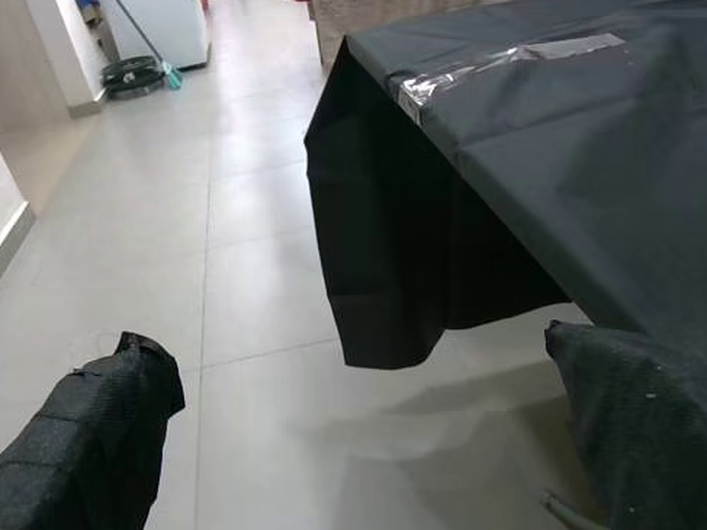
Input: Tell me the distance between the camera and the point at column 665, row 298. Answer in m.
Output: approx. 0.209 metres
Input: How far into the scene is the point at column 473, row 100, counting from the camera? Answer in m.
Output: approx. 0.391 metres
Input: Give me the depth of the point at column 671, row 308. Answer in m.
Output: approx. 0.204 metres
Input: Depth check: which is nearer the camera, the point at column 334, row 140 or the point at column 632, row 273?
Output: the point at column 632, row 273
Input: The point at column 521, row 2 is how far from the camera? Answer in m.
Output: approx. 0.620 metres
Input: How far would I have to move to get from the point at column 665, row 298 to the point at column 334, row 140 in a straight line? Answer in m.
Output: approx. 0.522 metres
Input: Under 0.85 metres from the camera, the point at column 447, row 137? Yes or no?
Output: yes
